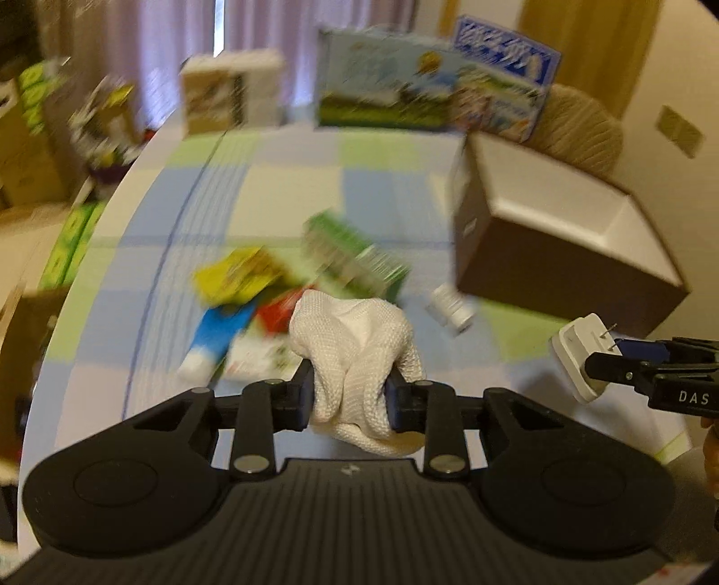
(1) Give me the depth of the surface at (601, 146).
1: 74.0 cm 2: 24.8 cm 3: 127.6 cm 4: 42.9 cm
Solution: 1
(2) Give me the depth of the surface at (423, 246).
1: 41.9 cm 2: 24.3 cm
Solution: 1
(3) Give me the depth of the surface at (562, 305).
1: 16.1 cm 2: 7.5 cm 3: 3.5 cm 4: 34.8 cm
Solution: 4
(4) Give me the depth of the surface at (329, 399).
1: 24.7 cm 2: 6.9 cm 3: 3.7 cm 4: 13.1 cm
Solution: 4
